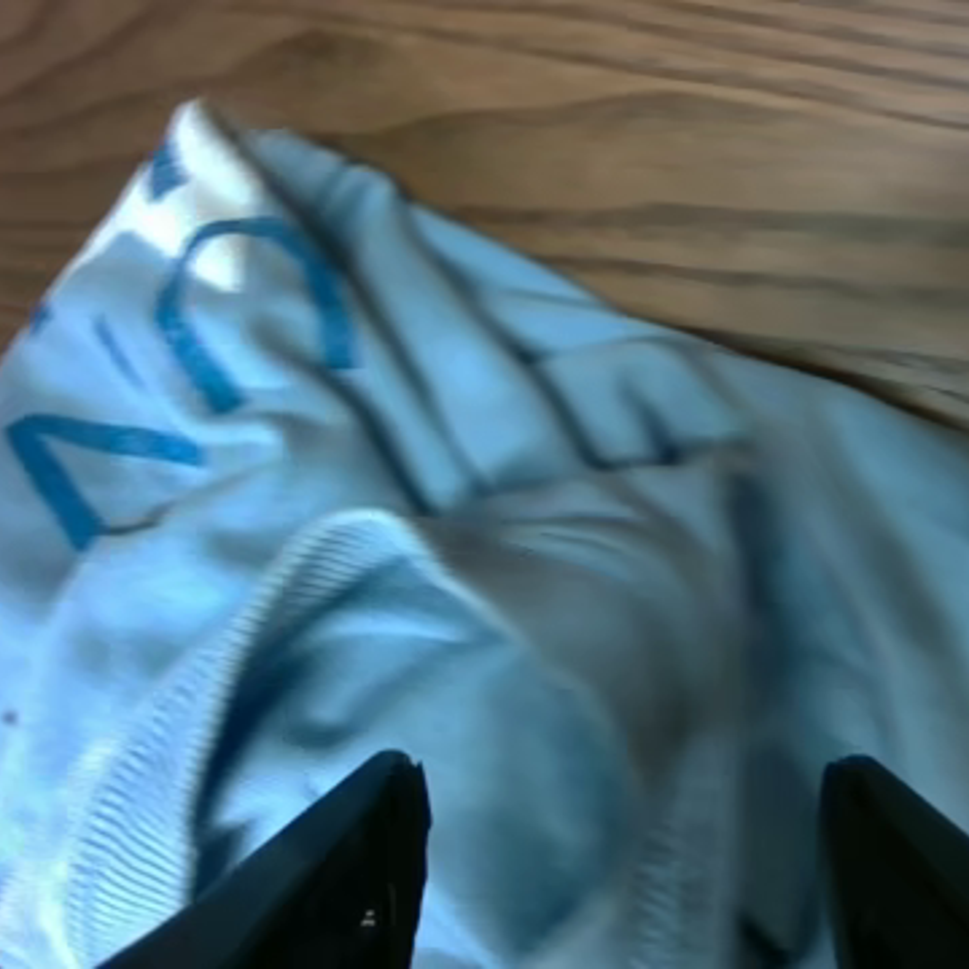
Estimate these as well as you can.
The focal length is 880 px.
Operator: Align with the fabric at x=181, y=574: left or right? Answer in JSON.
Robot: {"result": "left"}
Operator: Along the gripper frame's vertical axis, how far is the fabric from where the gripper points (centimetres)? Answer in JSON. Count up as positive.
Robot: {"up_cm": 0.7}
Operator: Find the distance between the fabric and the camera. I need it in centimetres. Answer in JSON.
Robot: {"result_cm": 12.5}
